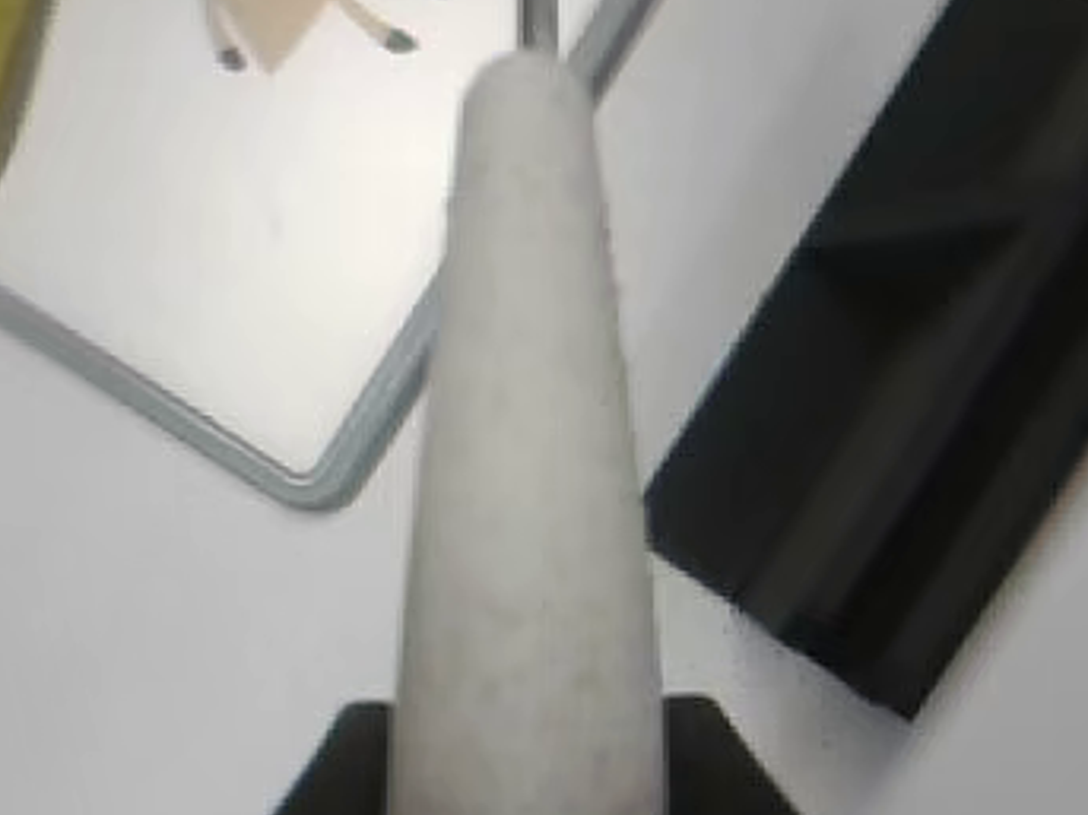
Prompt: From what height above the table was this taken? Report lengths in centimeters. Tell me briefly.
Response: It's 35.6 cm up.

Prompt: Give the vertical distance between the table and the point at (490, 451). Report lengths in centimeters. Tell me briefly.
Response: Its height is 25.0 cm.

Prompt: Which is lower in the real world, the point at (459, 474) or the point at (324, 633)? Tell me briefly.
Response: The point at (324, 633) is lower.

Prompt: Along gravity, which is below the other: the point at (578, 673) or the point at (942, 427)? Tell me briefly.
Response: The point at (942, 427) is lower.

